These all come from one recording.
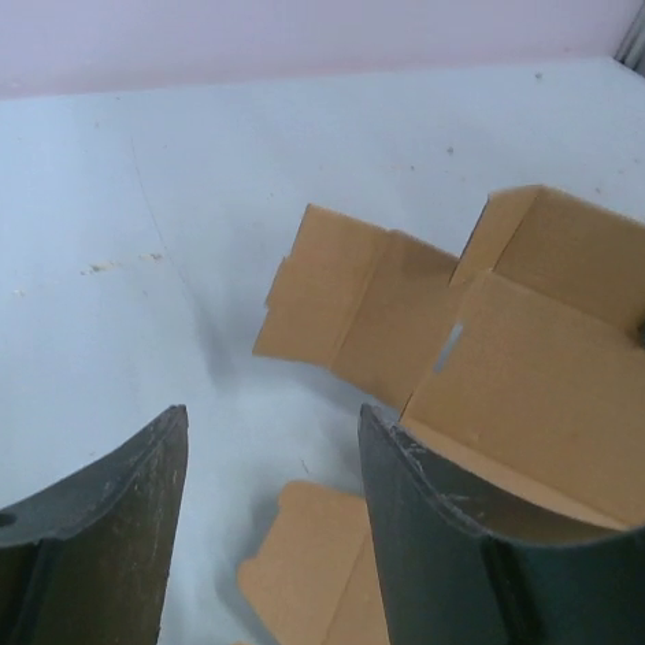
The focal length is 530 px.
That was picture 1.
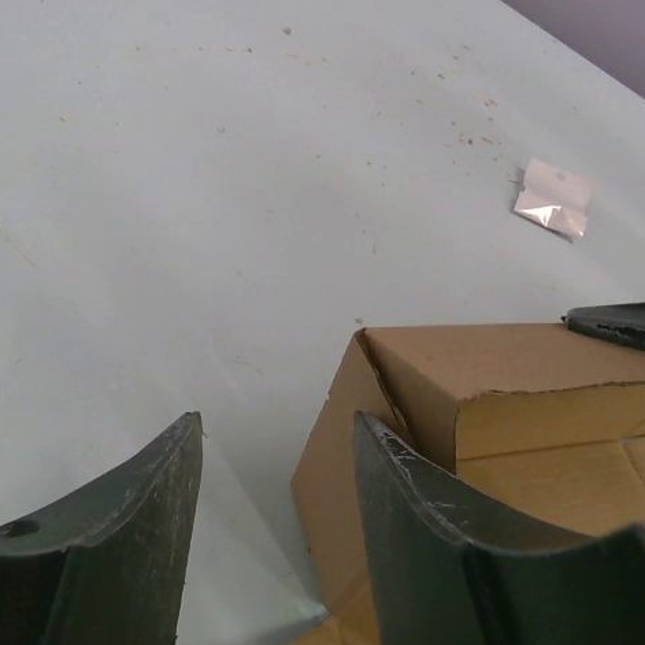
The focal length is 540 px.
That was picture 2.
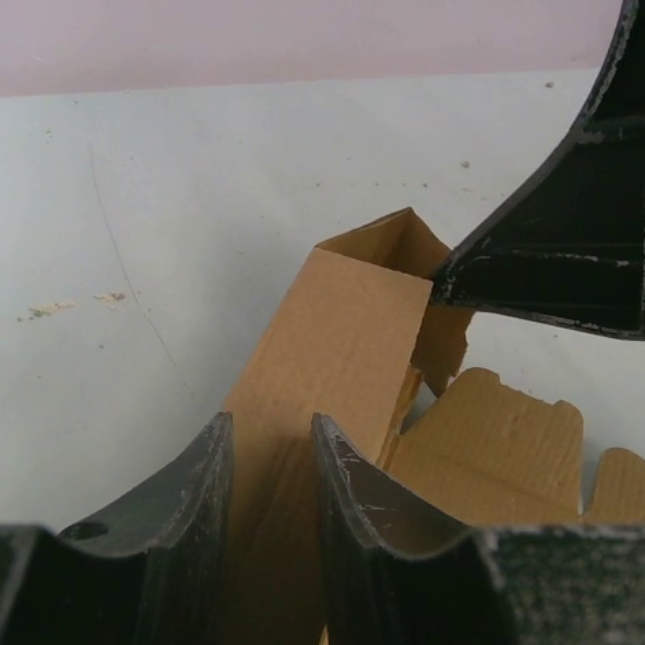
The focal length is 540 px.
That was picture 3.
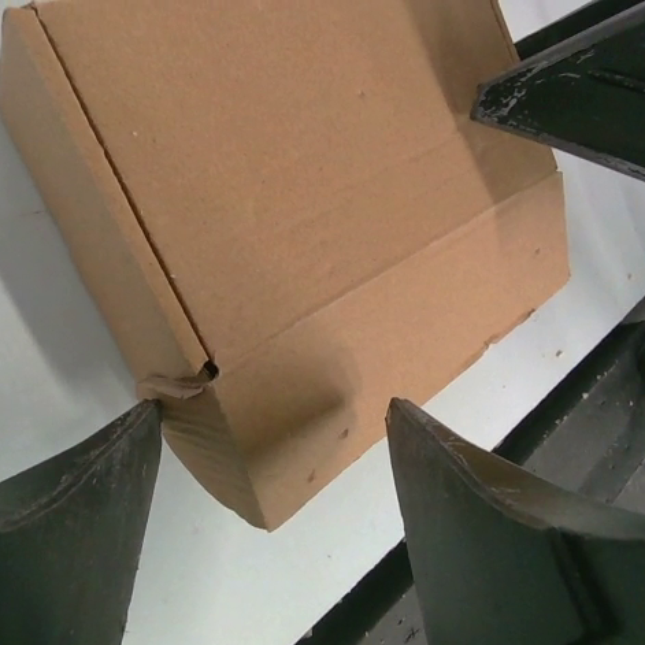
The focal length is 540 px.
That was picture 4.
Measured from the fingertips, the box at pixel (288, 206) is 5.3 centimeters away.
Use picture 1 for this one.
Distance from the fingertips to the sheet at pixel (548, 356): 18.1 centimeters.
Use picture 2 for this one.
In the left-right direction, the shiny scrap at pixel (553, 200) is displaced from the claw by 20.6 centimeters to the right.
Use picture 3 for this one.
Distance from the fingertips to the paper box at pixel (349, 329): 4.9 centimeters.
